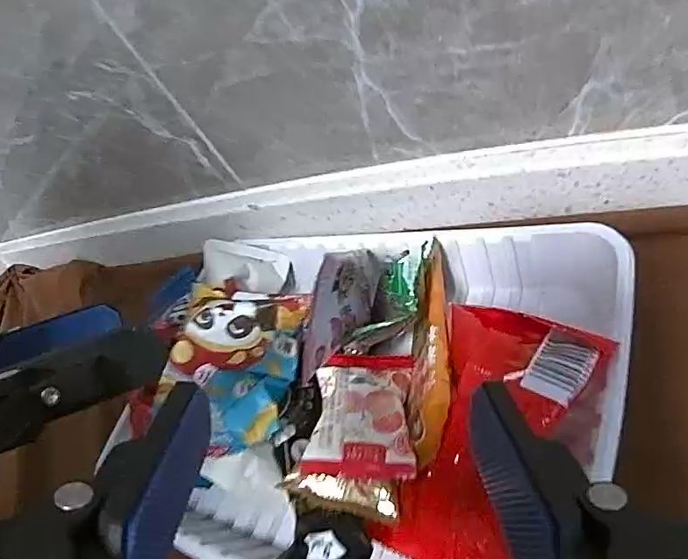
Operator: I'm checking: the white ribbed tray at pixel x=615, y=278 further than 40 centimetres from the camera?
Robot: no
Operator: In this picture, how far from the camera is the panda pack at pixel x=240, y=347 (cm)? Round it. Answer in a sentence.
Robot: Relative to the camera, the panda pack at pixel x=240, y=347 sits at a depth of 25 centimetres.
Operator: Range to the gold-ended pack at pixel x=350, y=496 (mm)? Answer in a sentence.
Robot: In camera coordinates, the gold-ended pack at pixel x=350, y=496 has a depth of 208 millimetres.
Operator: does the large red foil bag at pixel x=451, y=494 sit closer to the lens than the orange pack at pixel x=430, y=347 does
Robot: yes
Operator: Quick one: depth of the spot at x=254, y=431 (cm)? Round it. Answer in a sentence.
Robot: The spot at x=254, y=431 appears at a camera distance of 23 centimetres.
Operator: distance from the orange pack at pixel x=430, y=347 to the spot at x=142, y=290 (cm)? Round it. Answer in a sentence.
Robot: The distance of the orange pack at pixel x=430, y=347 from the spot at x=142, y=290 is about 31 centimetres.
